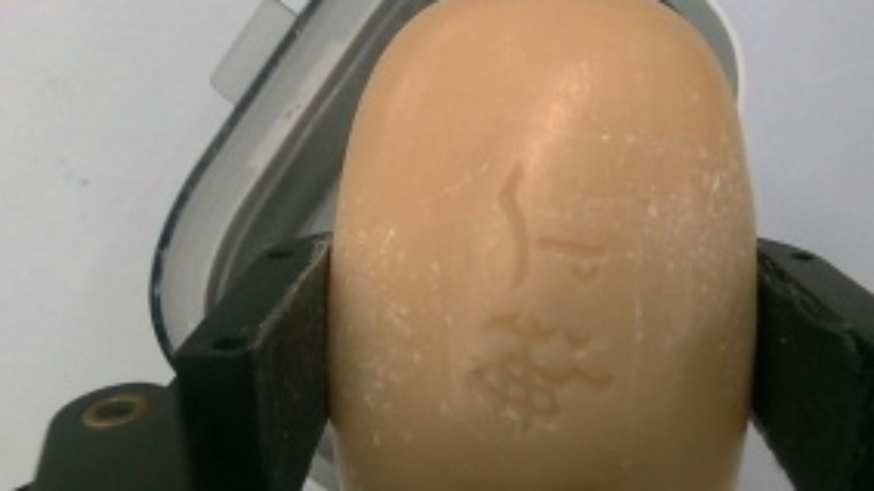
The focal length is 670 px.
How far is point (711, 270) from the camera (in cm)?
7.9
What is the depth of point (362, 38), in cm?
15.0
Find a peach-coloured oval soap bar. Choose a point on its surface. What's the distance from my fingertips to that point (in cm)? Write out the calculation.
Where the fingertips would meet: at (521, 270), depth ≈ 10.8 cm
Peach-coloured oval soap bar: at (542, 322), depth ≈ 7.3 cm
Ahead = object depth - fingertip depth = 7.3 - 10.8 = -3.5 cm
Right of the fingertips ≈ 0.1 cm
Down from the fingertips ≈ 0.7 cm
Total distance = √(ahead² + right² + down²) = √((-3.5)² + 0.1² + 0.7²) = 3.6 cm
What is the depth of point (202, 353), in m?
0.070
